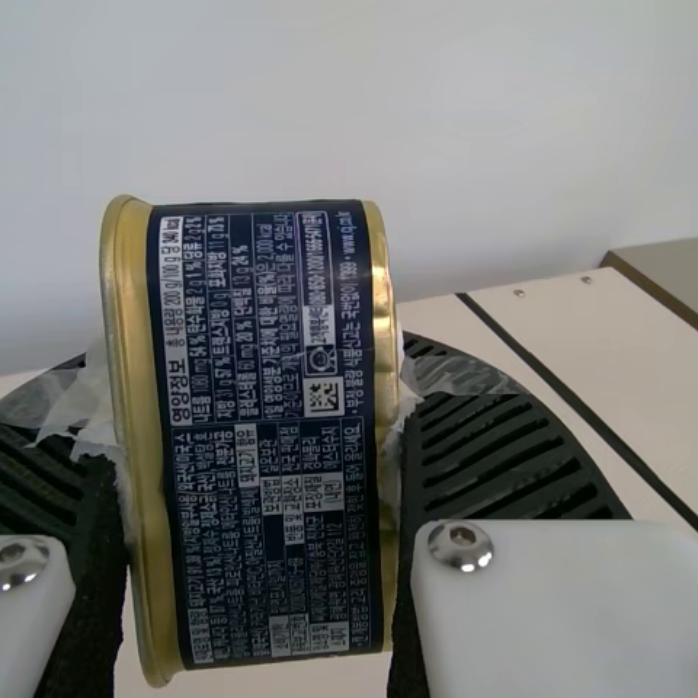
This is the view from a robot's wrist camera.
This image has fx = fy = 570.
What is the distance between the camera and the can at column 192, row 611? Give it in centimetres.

9.9 cm

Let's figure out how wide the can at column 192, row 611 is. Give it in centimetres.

4.6 cm

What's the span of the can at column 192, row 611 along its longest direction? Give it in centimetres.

8.2 cm

